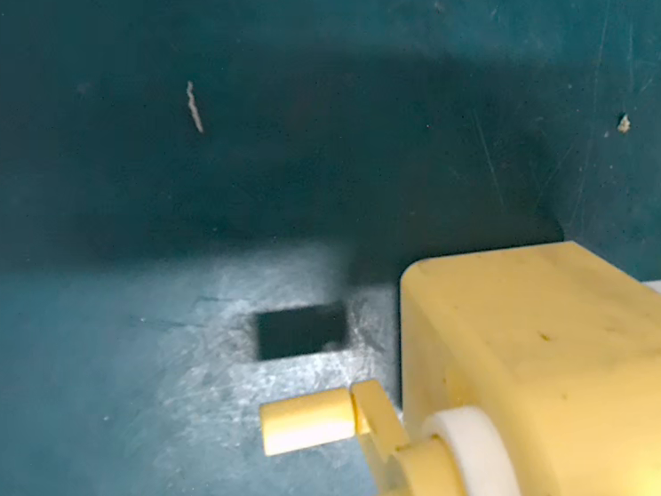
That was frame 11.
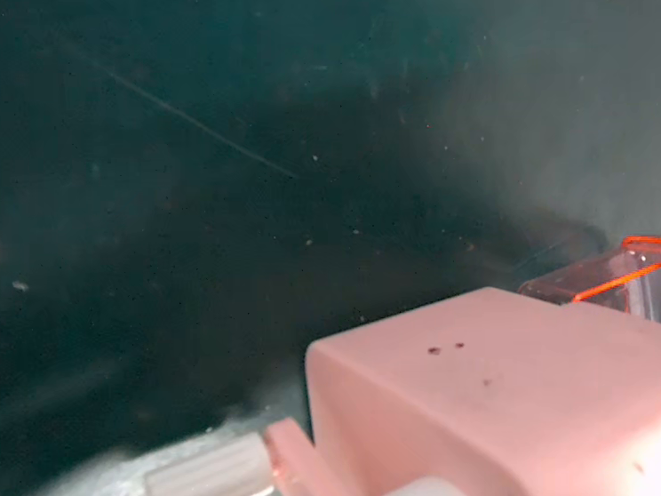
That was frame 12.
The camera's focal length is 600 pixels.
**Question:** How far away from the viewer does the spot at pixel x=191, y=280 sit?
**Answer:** around 13 cm

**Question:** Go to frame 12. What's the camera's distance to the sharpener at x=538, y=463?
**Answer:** around 8 cm

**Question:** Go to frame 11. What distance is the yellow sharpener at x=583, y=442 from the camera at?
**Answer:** around 8 cm

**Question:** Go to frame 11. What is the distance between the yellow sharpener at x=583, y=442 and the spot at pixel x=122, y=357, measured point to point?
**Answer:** around 10 cm

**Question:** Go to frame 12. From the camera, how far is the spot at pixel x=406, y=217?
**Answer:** around 15 cm

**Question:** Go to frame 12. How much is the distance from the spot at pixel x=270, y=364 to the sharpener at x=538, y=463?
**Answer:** around 7 cm

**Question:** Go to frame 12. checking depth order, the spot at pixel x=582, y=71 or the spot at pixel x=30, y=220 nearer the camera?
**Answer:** the spot at pixel x=30, y=220

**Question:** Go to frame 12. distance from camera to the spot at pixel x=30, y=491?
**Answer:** around 12 cm

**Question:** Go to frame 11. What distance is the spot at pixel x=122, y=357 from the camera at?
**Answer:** around 15 cm

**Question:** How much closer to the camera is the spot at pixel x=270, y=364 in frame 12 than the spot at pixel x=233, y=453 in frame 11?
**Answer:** 2 cm

